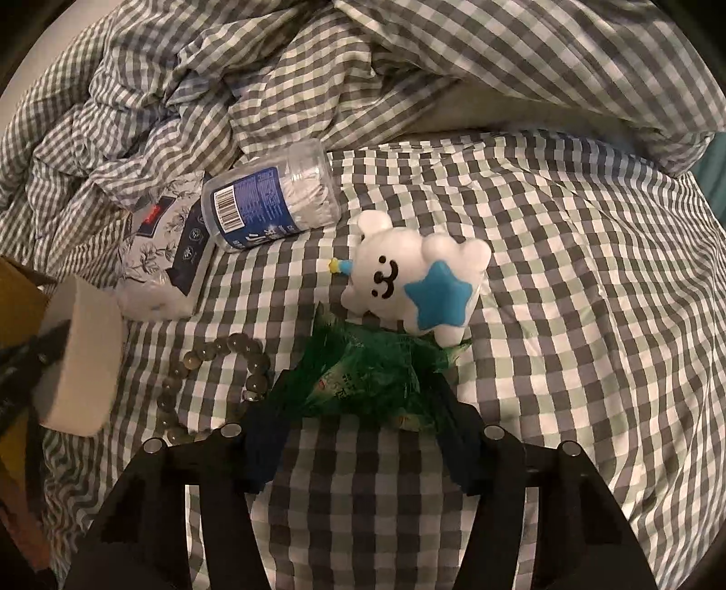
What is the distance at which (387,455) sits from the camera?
109 mm

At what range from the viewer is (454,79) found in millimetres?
181

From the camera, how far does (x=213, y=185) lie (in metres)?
0.160

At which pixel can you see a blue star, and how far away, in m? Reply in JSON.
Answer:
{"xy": [443, 297], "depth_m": 0.110}

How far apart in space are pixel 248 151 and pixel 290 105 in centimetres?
8.3

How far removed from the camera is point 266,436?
7.2cm

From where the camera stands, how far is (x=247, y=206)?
15.7cm

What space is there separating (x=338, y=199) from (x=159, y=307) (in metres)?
0.145

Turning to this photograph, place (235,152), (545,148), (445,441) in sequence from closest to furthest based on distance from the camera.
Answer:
(445,441) → (545,148) → (235,152)

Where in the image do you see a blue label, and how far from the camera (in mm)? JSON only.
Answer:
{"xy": [272, 204], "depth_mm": 158}

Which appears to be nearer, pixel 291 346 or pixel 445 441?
pixel 445 441

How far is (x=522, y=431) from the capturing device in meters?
0.101

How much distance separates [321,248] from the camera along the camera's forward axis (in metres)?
0.178

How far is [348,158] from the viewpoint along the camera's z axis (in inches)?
8.70

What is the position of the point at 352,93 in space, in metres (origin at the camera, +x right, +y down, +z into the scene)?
(-0.009, -0.181, 0.190)

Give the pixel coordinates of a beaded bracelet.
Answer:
(204,358)

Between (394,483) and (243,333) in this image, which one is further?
(243,333)

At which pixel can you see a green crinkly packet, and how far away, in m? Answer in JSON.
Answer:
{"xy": [377, 377], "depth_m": 0.100}

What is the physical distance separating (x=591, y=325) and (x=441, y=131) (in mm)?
213

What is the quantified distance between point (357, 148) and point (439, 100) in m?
0.092

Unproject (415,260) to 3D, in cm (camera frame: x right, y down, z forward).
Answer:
(2.2, -1.8, 11.4)
